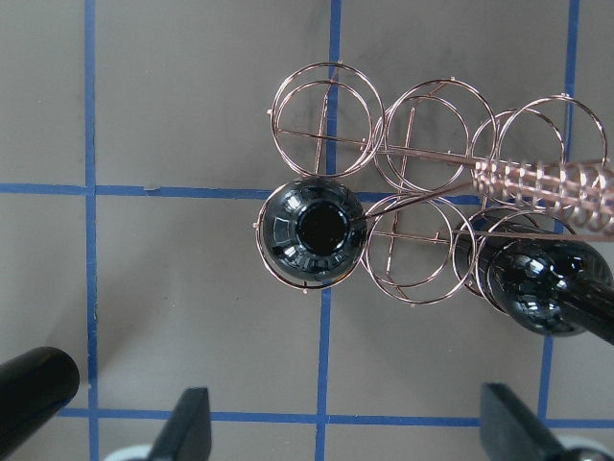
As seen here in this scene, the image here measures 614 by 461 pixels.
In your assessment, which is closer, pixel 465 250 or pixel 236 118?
pixel 465 250

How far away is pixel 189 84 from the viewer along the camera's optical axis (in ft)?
1.452

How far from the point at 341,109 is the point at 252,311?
0.228 metres

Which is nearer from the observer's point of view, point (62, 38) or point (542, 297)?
point (542, 297)

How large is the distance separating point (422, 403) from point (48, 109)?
49.3 centimetres

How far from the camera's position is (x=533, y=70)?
44.4 centimetres

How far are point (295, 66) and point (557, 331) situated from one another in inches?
12.89

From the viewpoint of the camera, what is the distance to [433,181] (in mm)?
454

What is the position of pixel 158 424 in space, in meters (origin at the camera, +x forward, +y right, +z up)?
(0.477, -0.166, -0.211)

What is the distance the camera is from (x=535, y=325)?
29.7cm

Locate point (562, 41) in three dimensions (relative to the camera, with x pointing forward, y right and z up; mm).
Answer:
(441, 250, 186)

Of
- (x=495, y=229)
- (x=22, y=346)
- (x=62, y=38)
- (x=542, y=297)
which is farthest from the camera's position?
(x=22, y=346)

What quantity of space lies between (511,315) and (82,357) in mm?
421

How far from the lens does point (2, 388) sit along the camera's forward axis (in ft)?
1.146

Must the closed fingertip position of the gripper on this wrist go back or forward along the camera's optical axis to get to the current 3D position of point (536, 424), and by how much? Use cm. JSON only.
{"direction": "back", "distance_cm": 4.2}

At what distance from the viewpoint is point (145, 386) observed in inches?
18.59

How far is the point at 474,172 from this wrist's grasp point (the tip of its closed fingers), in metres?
0.090

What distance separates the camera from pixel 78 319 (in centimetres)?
46.5

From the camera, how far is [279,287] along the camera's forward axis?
1.520ft

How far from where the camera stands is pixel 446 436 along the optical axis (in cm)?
48.1

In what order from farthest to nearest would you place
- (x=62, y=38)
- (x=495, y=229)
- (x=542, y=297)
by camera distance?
(x=62, y=38) → (x=495, y=229) → (x=542, y=297)

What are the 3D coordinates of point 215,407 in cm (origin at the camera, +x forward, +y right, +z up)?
(47.5, -10.5, -19.3)

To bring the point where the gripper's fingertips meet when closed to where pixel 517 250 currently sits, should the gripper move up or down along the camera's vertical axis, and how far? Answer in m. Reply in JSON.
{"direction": "up", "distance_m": 0.044}

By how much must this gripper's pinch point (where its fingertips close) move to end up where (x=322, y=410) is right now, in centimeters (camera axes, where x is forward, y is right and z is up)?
(31.7, 0.0, -13.6)

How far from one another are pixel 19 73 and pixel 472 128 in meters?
0.458

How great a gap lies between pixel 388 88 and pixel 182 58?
0.207 m

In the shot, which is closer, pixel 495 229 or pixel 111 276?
pixel 495 229
